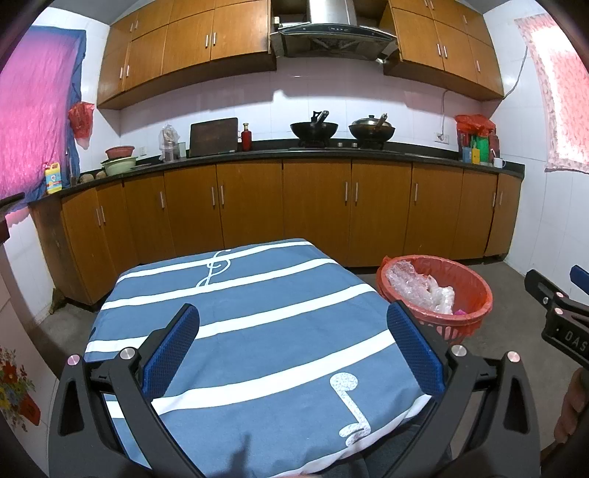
The surface at (168,394) sits 0.201 m from the camera.
Of the surface at (460,280) and the surface at (409,217), the camera is closer to the surface at (460,280).
In this image, the depth of the surface at (263,212) is roughly 1.285 m.
From where the picture was taken, the surface at (198,230) is about 1.338 m away.
Comparing the surface at (171,268) with the surface at (422,357), the object at greater depth is the surface at (171,268).
The surface at (168,394) lies at a distance from the surface at (422,357) of about 0.285 m.
The distance of the surface at (171,268) from the surface at (263,212) is about 0.811 m.
